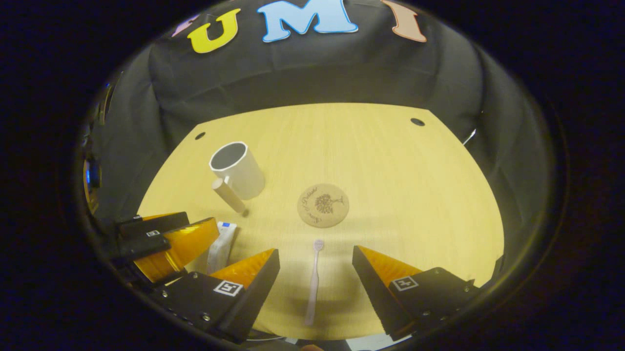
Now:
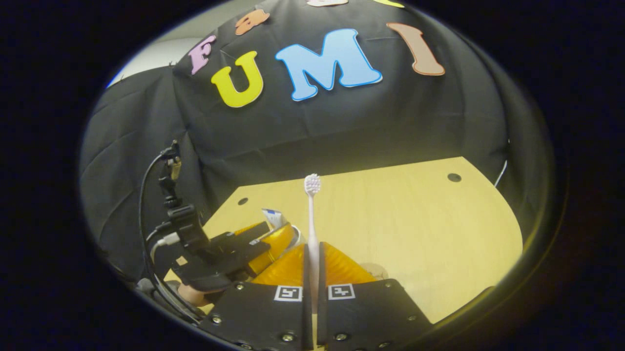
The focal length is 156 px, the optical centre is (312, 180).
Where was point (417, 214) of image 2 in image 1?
[376, 145]
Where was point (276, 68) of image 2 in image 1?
[254, 19]
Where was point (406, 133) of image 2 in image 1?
[373, 77]
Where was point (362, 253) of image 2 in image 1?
[318, 173]
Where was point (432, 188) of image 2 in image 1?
[394, 127]
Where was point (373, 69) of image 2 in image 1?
[350, 22]
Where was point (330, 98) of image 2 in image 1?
[301, 41]
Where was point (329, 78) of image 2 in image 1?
[304, 25]
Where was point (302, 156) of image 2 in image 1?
[264, 91]
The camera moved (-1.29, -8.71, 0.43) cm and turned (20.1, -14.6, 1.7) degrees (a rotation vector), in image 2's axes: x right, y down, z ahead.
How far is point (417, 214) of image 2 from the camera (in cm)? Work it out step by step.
In image 1: (376, 145)
Lens distortion: too large to triangulate
Depth ≈ 34.0 cm
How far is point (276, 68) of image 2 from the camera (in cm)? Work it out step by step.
In image 1: (254, 19)
Lens distortion: too large to triangulate
Depth ≈ 49.6 cm
